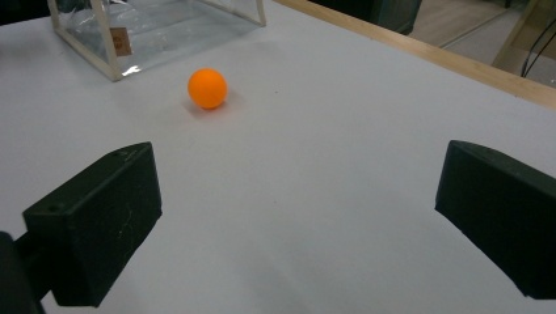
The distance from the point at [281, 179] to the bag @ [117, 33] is 0.258m.
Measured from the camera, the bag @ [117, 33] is 0.321m away.
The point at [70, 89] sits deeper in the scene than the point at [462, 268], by 0.145m.
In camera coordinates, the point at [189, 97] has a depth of 0.320m.
